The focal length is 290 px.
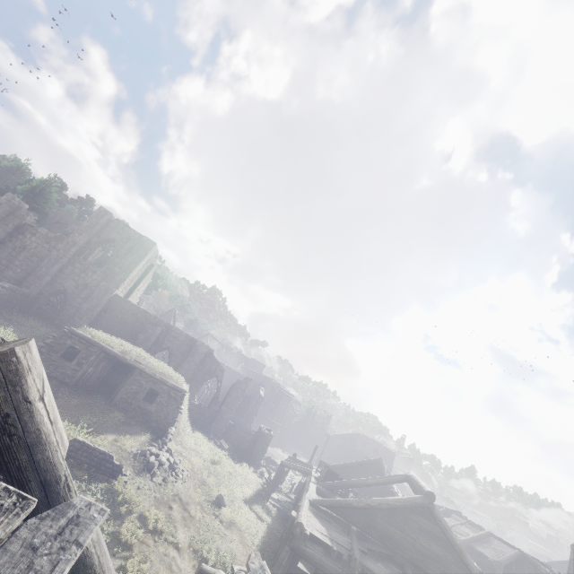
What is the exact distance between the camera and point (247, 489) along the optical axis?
64.4 feet

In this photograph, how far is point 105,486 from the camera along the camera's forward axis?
1195 centimetres

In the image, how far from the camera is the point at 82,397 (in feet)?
54.9

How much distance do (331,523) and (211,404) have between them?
1795 cm

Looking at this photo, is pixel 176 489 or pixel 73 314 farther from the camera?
pixel 73 314

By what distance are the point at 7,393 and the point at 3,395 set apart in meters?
0.03

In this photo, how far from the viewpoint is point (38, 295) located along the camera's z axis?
955 inches

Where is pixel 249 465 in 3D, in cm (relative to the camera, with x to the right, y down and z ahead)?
(-348, 1664, 2683)

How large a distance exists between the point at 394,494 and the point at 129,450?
18.1 m

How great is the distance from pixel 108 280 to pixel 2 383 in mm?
27689

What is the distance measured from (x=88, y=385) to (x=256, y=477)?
15519 mm

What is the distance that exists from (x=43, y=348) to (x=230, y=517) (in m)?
14.4

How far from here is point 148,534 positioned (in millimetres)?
10953

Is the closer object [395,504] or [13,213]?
[395,504]

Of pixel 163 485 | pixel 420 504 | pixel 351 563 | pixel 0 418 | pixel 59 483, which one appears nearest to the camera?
pixel 0 418

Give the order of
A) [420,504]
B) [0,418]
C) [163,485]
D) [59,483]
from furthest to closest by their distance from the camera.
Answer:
1. [163,485]
2. [420,504]
3. [59,483]
4. [0,418]

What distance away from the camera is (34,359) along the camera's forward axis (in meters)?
2.51

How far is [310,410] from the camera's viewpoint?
222 feet

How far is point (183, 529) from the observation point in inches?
486

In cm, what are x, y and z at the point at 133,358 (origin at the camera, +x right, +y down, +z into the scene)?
(-1027, 476, 1916)

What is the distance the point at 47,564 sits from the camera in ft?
5.28

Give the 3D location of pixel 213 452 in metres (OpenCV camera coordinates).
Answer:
(-5.77, 12.90, 22.38)

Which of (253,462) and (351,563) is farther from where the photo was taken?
(253,462)
